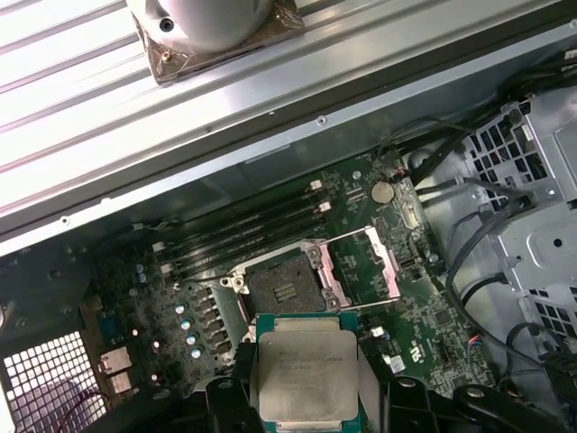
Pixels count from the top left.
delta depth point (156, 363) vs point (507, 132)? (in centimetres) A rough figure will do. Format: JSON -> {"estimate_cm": 4}
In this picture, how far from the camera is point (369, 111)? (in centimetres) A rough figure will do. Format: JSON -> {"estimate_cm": 18}
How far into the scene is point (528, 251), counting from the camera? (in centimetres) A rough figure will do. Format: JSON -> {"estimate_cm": 24}
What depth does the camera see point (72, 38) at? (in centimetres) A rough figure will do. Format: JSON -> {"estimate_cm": 37}
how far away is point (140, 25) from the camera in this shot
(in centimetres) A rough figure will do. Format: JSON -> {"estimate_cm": 35}
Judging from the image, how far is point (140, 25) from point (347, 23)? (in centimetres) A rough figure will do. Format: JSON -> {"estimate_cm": 21}
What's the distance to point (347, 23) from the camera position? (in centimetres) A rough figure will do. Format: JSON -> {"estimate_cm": 36}
